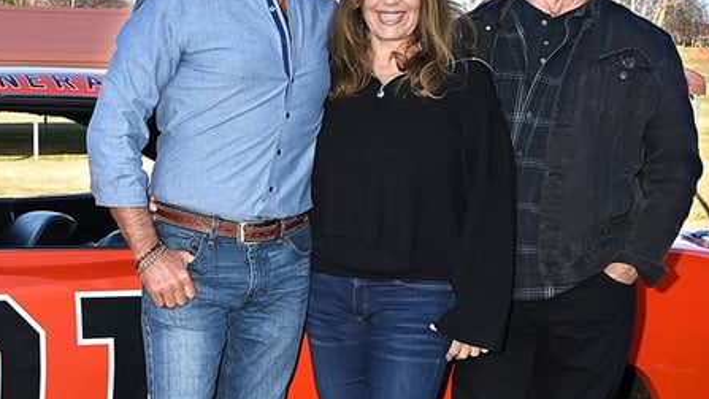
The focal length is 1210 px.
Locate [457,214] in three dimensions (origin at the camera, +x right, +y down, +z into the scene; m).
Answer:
(0.25, 0.04, 2.93)

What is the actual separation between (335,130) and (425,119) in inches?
8.7

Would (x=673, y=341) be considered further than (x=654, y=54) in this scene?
Yes

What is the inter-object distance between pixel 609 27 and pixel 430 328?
937 millimetres

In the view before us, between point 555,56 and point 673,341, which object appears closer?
point 555,56

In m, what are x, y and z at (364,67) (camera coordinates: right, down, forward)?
(0.02, -0.32, 2.94)

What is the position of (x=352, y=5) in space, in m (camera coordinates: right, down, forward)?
(0.00, -0.47, 2.95)

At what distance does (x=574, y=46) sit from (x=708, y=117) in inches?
1406

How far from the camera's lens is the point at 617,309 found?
3286 mm

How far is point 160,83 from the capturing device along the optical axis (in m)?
2.74

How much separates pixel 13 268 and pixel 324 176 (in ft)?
2.95

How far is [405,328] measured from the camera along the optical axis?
115 inches

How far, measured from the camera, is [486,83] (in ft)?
9.74

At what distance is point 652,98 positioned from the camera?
10.4 feet

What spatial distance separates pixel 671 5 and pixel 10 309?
182 ft

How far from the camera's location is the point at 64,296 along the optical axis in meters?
3.09

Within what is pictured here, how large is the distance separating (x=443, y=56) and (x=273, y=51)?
0.41 meters

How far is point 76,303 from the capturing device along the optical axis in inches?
122

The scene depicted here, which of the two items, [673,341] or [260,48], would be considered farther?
[673,341]

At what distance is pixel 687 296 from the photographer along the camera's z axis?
151 inches

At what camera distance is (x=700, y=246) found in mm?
4066
